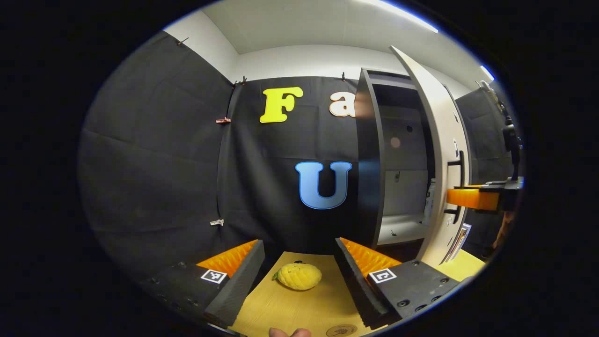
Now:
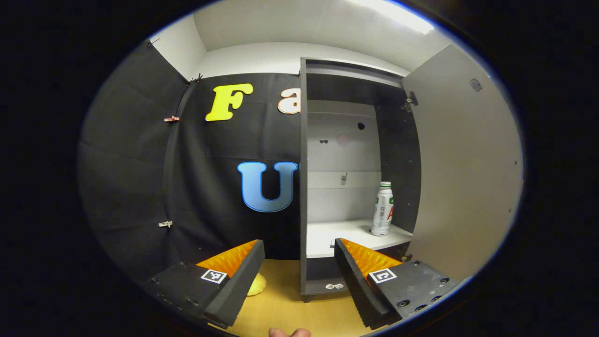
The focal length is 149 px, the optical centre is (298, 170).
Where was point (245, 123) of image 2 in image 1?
[300, 125]
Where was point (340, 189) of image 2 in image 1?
[395, 186]
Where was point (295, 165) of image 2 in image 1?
[349, 165]
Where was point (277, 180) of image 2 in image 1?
[333, 179]
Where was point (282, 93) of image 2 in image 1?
[331, 97]
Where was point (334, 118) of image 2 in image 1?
[386, 122]
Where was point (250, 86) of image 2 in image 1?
[299, 89]
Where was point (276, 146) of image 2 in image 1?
[332, 147]
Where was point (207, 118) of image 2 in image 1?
[261, 119]
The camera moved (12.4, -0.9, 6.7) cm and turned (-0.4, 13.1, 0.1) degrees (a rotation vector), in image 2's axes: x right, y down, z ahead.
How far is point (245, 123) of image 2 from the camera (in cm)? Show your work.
Match in image 1: (300, 125)
Lens distortion: too large to triangulate
Estimated depth ≈ 79.2 cm
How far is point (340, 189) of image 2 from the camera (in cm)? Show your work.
Match in image 1: (395, 186)
Lens distortion: too large to triangulate
Estimated depth ≈ 61.8 cm
